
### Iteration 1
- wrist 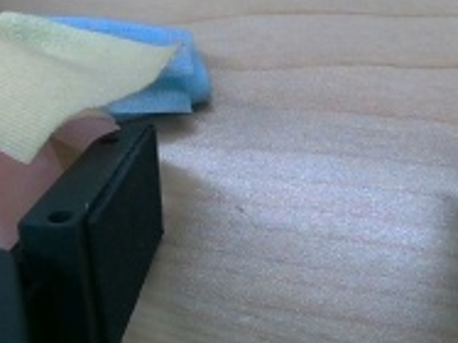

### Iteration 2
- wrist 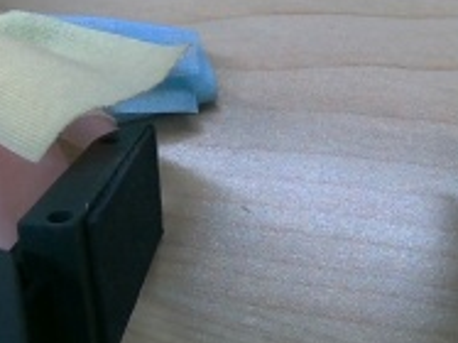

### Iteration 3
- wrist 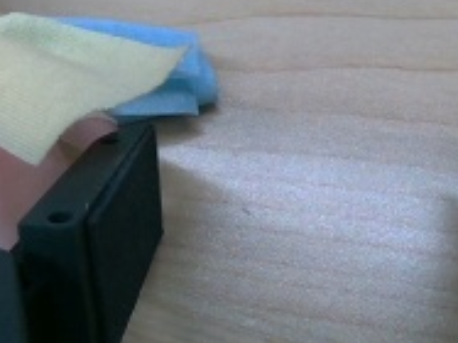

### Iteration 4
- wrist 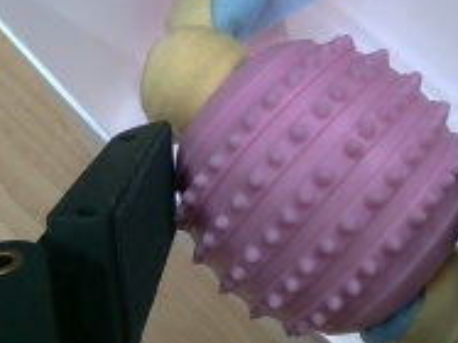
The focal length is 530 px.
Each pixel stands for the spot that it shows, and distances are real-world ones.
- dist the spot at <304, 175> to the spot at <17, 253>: 0.044 m
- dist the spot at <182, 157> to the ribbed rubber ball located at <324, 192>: 0.029 m
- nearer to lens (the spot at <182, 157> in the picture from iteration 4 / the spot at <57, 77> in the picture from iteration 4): The spot at <182, 157> in the picture from iteration 4
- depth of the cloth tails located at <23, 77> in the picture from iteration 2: 0.082 m
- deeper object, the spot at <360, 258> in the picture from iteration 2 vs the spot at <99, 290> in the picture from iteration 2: The spot at <360, 258> in the picture from iteration 2
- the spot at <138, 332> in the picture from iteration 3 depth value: 0.099 m
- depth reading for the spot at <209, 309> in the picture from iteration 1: 0.100 m
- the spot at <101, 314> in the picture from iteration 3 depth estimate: 0.069 m
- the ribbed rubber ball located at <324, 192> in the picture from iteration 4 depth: 0.086 m
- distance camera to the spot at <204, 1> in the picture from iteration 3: 0.133 m
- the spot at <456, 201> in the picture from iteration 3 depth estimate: 0.104 m
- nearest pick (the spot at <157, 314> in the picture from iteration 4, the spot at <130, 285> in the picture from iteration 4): The spot at <130, 285> in the picture from iteration 4
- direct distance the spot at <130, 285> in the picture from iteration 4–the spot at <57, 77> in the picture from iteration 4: 0.194 m
